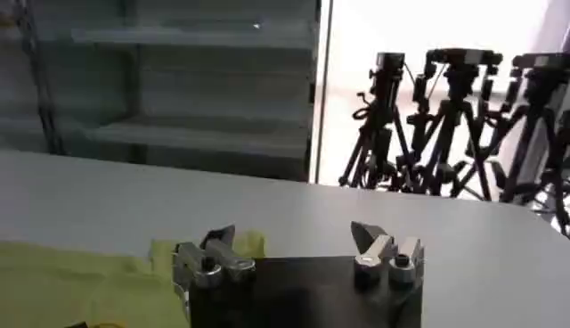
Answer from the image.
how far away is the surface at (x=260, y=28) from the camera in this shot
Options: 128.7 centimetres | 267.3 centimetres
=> 128.7 centimetres
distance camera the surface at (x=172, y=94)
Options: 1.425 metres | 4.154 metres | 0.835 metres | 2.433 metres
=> 1.425 metres
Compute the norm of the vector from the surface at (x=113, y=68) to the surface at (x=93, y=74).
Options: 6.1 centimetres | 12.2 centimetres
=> 12.2 centimetres
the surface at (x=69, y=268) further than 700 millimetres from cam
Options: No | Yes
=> No
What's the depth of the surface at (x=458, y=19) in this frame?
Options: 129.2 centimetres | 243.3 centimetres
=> 129.2 centimetres
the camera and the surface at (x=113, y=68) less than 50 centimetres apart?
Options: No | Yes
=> No
